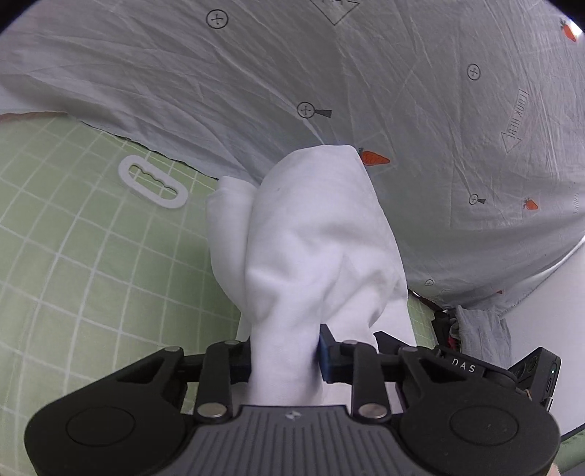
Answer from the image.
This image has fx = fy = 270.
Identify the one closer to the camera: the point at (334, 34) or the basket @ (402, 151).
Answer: I don't see the basket anywhere in the frame.
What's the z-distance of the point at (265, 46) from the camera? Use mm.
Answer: 273 millimeters
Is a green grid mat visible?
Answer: yes
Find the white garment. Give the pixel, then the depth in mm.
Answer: (311, 238), 144 millimeters
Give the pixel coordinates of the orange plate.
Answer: I don't see any orange plate in this image.
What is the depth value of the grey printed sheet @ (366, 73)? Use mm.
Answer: 314 millimeters
